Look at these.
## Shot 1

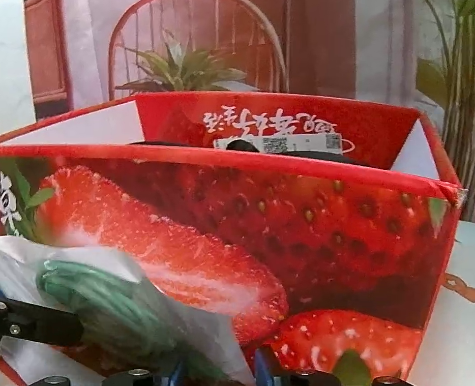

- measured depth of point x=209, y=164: 15 cm
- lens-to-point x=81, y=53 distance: 81 cm
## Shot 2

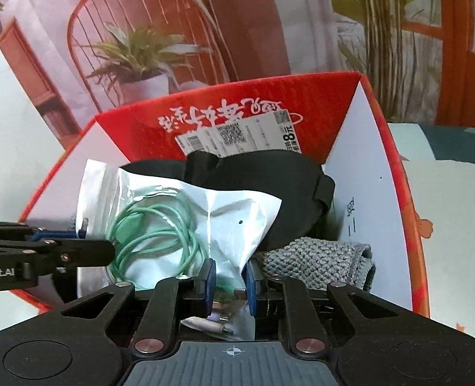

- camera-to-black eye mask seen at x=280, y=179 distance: 20 cm
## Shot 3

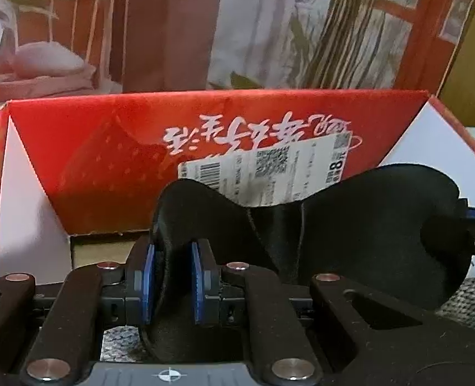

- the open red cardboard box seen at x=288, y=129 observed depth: 26 cm
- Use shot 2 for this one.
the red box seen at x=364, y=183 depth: 17 cm
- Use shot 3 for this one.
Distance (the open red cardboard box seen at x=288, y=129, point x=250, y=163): 3 cm
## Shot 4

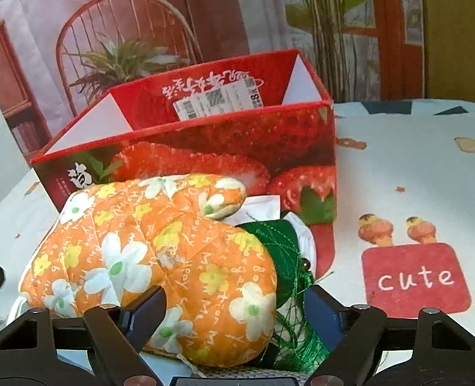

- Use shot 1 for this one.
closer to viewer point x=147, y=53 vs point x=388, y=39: point x=388, y=39
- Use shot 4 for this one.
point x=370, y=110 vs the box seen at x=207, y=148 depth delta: 25 cm
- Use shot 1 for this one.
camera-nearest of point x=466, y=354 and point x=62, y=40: point x=466, y=354
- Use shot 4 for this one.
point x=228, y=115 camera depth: 25 cm
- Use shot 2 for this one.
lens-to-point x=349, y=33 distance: 37 cm
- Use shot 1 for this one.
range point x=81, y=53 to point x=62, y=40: 9 cm
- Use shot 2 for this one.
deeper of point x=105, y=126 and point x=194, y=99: point x=105, y=126
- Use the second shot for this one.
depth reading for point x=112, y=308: 7 cm
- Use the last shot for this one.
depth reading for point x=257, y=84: 46 cm
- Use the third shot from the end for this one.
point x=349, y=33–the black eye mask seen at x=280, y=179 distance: 35 cm
